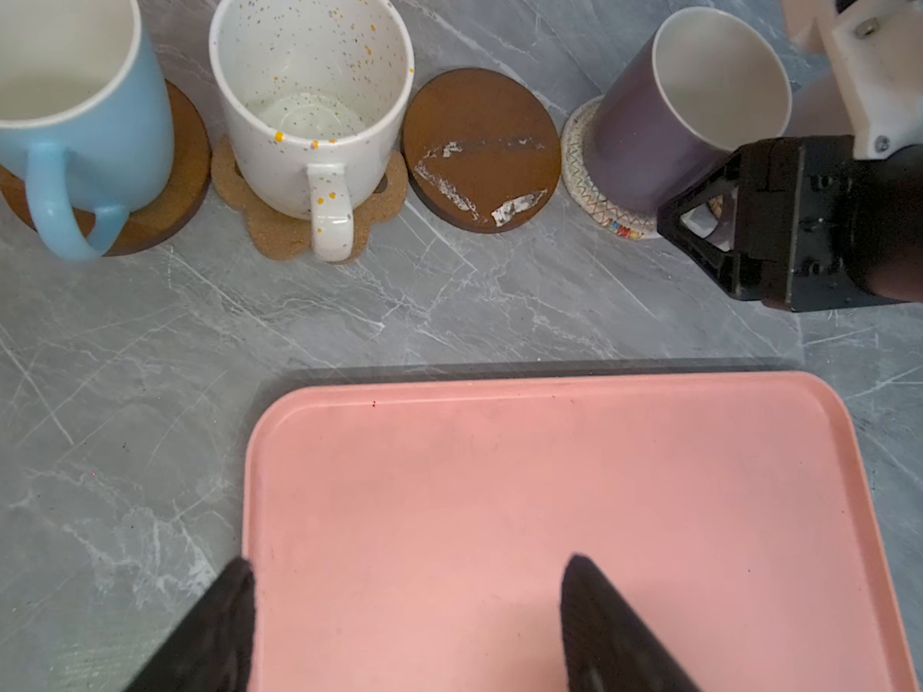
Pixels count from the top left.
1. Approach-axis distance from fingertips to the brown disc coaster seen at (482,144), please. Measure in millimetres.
284 mm
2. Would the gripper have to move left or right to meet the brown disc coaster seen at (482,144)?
Right
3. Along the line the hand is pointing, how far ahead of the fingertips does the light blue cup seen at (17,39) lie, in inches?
7.8 in
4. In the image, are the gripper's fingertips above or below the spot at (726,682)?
Above
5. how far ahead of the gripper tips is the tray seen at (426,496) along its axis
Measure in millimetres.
147 mm
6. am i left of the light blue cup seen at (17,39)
No
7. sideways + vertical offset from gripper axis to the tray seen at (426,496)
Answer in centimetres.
Right 1.1 cm, down 13.3 cm
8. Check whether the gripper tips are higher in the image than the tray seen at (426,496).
No
